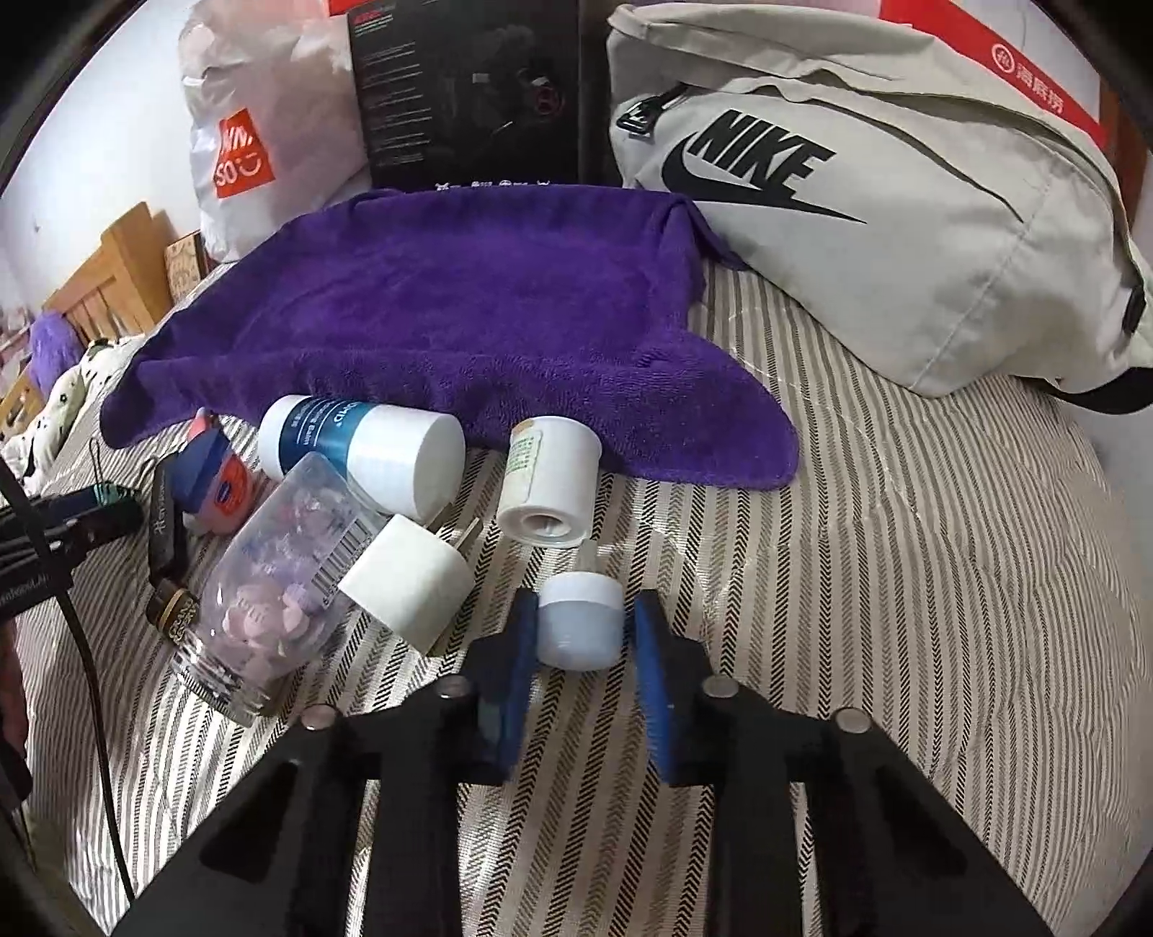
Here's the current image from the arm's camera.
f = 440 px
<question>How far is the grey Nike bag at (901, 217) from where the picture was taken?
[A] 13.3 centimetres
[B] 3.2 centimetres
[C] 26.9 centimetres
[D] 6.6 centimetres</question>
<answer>A</answer>
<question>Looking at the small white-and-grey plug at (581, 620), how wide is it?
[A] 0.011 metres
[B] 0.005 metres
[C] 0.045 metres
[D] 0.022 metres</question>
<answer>D</answer>
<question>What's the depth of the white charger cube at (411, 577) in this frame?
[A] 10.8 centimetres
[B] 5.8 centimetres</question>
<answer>A</answer>
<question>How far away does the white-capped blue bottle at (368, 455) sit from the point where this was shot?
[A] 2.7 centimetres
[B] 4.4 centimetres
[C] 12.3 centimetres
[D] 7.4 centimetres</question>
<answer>C</answer>
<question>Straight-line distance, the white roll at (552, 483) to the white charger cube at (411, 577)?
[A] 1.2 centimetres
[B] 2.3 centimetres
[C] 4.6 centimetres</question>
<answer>C</answer>
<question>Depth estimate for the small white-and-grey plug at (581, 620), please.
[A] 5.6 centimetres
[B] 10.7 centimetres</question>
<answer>B</answer>
